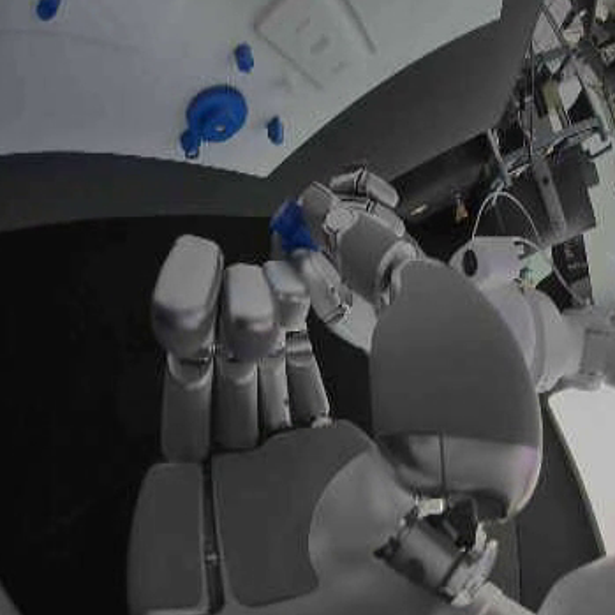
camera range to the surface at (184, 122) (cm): 19
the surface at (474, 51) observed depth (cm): 19
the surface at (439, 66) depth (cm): 22
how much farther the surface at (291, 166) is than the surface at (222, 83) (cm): 22
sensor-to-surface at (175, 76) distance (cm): 14
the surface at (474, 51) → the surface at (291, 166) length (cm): 33
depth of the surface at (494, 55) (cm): 19
